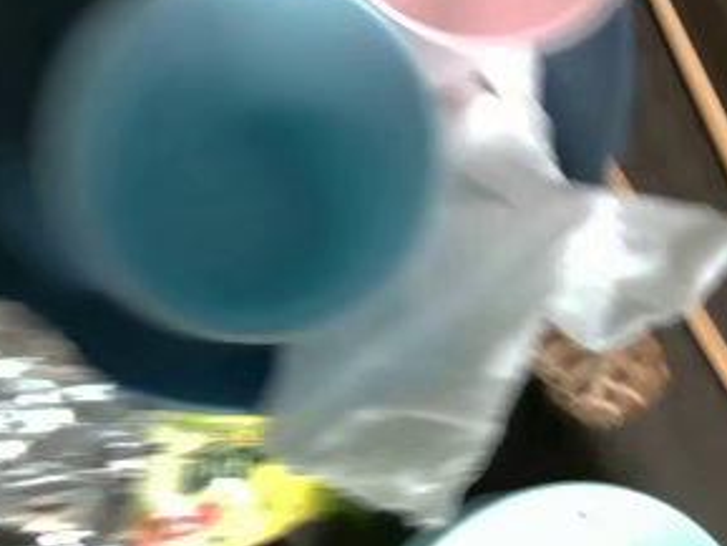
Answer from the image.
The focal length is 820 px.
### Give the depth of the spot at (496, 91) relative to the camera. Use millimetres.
It's 226 millimetres away.

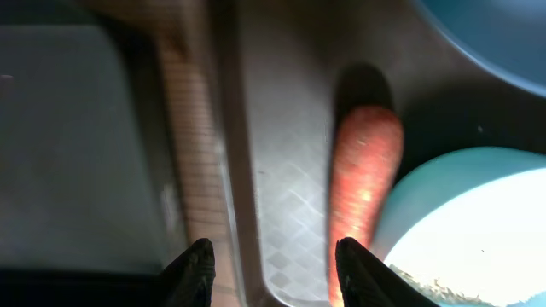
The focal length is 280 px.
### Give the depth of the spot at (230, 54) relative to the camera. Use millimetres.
It's 128 millimetres away.

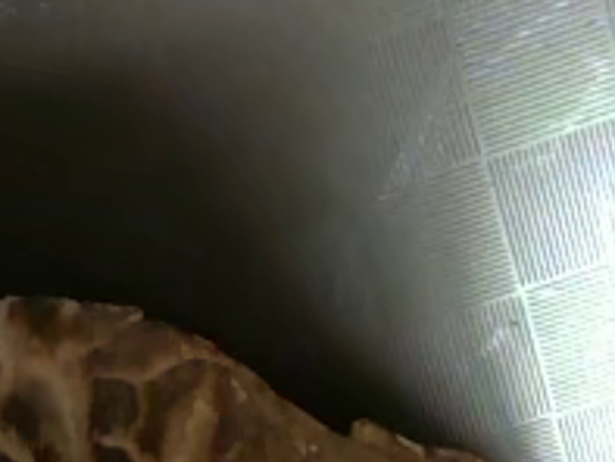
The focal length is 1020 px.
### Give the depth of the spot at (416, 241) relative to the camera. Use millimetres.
It's 91 millimetres away.

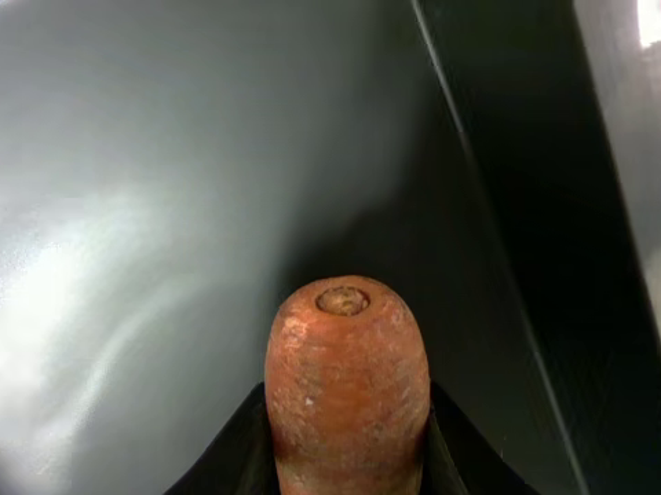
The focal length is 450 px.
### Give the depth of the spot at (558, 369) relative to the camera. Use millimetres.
It's 135 millimetres away.

